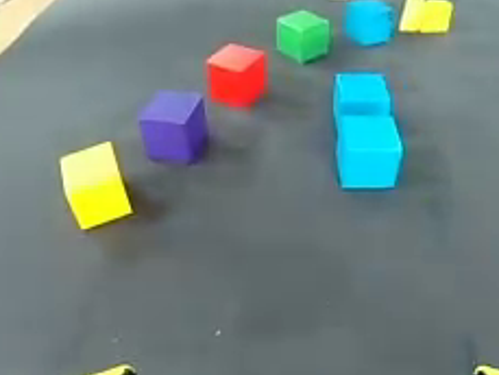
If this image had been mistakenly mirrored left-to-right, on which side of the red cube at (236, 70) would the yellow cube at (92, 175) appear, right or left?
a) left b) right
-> b
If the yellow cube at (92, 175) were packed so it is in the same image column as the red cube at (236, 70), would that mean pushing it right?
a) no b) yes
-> b
